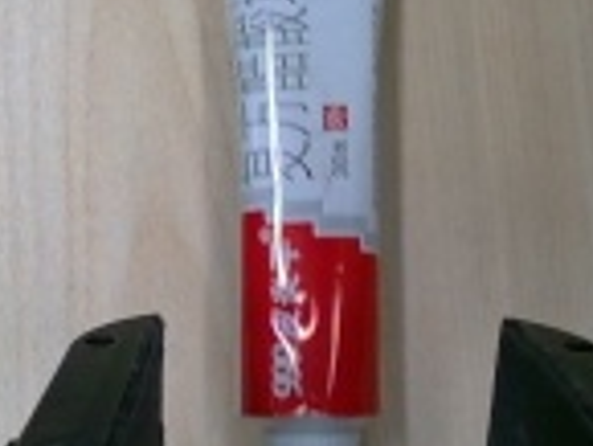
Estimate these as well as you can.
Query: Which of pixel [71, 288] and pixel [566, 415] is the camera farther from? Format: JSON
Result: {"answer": "pixel [71, 288]"}
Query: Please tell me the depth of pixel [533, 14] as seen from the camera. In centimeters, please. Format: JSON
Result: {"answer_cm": 15.2}
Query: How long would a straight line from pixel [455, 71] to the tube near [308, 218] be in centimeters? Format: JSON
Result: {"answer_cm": 4.1}
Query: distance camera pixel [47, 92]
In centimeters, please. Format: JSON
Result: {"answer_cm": 14.8}
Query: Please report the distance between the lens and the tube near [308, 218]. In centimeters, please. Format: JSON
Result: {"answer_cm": 12.8}
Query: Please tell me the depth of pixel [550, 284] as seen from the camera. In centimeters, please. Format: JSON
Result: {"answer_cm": 14.7}
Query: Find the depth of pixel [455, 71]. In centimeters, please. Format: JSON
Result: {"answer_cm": 15.1}
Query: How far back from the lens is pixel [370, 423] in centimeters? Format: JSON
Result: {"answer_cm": 14.3}
